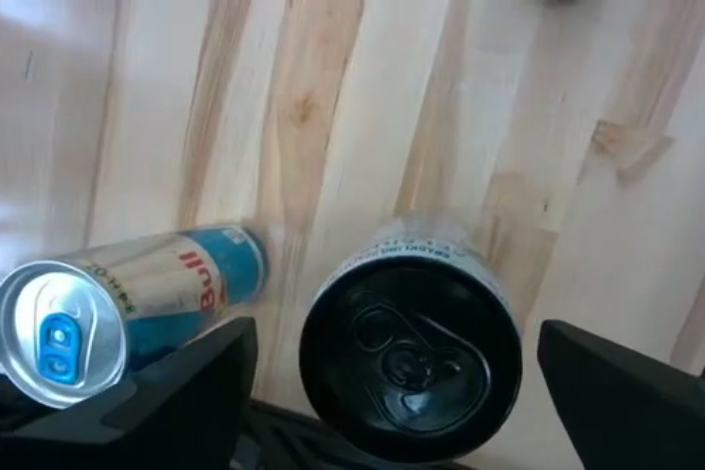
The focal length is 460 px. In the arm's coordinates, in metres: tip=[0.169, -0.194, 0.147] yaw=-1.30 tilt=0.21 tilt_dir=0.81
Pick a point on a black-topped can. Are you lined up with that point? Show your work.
Black-topped can: at (411, 360)
Spot straight below the gripper: (399, 336)
Error right in the image ≈ 0.003 m
Error up in the image ≈ -0.006 m
Image right, in the arm's axes = (cos(yaw), sin(yaw)) = (cos(-1.30), sin(-1.30)) = (0.267, -0.964)
Image up, in the arm's axes = (-sin(yaw), cos(yaw)) = (0.964, 0.267)
Move = error right × image right + error up × image up = 0.003 × (0.267, -0.964) + (-0.006) × (0.964, 0.267) = (-0.005, -0.004) m
Target = tip + move = (0.169, -0.194) + (-0.005, -0.004) = (0.164, -0.198) m
Length of the move = √((-0.005)² + (-0.004)²) = 0.006 m
Lined up (within 0.02 m)? 0.006 < 0.02, so yes
